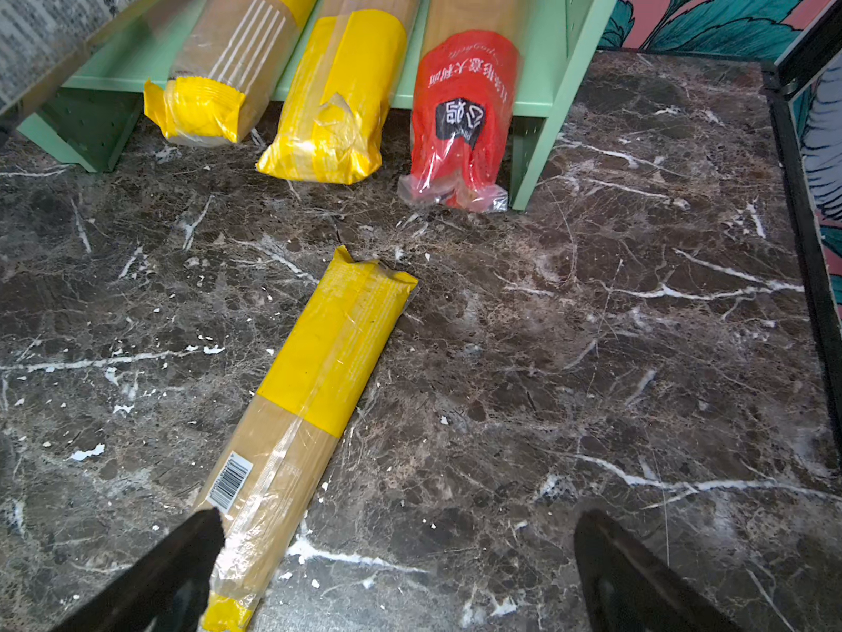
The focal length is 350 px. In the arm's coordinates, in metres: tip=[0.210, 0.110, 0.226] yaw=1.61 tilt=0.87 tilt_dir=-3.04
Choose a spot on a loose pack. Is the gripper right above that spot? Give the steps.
Loose pack: pixel (328, 350)
Going straight down, the gripper lands at: (412, 501)
Offset right in the picture: about -0.072 m
Offset up in the picture: about 0.114 m
Picture right, in the arm's axes = (cos(yaw), sin(yaw)) = (cos(1.61), sin(1.61)) = (-0.039, 0.999)
Picture up, in the arm's axes = (-sin(yaw), cos(yaw)) = (-0.999, -0.039)
Move = offset right * picture right + offset up * picture up = -0.072 * (-0.039, 0.999) + 0.114 * (-0.999, -0.039) = (-0.111, -0.076) m
Target = tip + move = (0.210, 0.110) + (-0.111, -0.076) = (0.099, 0.034) m
Length of the move = sqrt((-0.111)^2 + (-0.076)^2) = 0.135 m
Lined up (within 0.02 m)? 0.135 >= 0.02, so no
